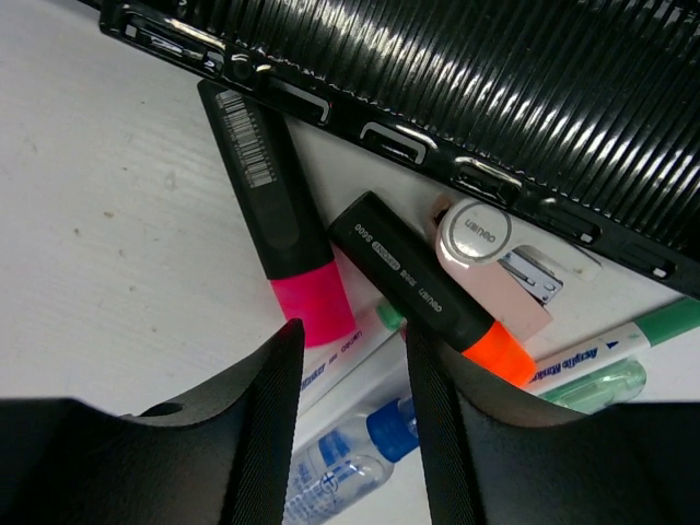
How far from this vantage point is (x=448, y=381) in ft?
0.289

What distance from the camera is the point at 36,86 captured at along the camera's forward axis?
14.7 centimetres

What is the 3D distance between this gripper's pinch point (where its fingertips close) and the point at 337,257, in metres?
0.033

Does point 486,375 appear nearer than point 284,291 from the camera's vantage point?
Yes

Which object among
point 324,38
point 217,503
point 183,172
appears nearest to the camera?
point 217,503

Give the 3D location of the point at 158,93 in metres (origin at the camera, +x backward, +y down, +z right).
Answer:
(-0.149, -0.062, -0.070)

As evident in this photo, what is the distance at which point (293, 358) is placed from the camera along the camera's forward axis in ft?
0.379

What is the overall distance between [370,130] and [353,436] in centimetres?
13.5

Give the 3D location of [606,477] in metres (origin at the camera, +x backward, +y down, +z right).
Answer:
(-0.035, 0.017, 0.020)

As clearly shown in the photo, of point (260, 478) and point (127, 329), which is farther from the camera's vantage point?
point (127, 329)

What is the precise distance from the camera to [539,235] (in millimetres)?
147

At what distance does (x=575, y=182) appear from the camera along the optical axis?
15.7 cm

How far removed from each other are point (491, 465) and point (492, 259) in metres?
0.103

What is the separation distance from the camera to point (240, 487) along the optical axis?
2.56 inches

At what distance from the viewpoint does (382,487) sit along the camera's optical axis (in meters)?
0.224

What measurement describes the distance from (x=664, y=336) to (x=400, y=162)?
0.490ft

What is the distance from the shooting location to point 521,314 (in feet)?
0.528

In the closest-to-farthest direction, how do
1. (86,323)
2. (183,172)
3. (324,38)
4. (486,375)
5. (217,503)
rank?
(217,503), (486,375), (324,38), (183,172), (86,323)

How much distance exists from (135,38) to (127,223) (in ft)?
0.279

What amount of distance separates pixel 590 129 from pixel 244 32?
0.120 m

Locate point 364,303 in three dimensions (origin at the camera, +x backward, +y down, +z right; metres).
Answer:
(-0.180, 0.014, 0.002)

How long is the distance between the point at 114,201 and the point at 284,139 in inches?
2.87

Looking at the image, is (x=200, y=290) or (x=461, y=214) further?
(x=200, y=290)

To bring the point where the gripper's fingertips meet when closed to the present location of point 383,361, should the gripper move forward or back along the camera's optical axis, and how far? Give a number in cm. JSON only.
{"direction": "forward", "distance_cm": 3.5}

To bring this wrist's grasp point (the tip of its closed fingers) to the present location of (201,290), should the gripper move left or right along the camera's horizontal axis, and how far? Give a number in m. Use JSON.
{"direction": "left", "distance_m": 0.064}

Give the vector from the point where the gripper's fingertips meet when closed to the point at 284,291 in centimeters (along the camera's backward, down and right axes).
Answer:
(-1.4, -1.0, -2.7)

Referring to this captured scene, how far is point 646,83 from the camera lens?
0.144 metres
